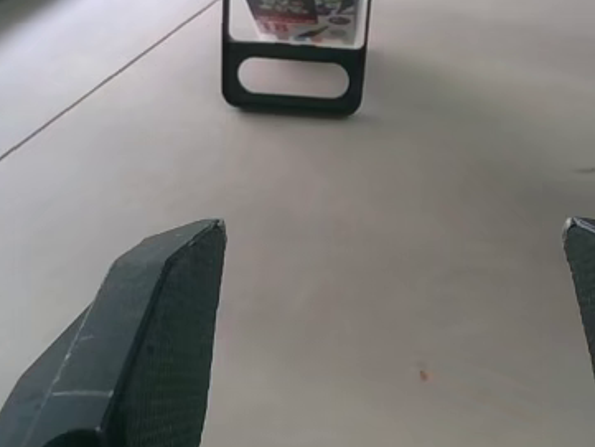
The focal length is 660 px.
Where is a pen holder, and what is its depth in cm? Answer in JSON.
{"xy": [307, 2], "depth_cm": 31.9}
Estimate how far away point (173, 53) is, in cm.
40.7
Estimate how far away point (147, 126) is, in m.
0.34
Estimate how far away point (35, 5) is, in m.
0.46
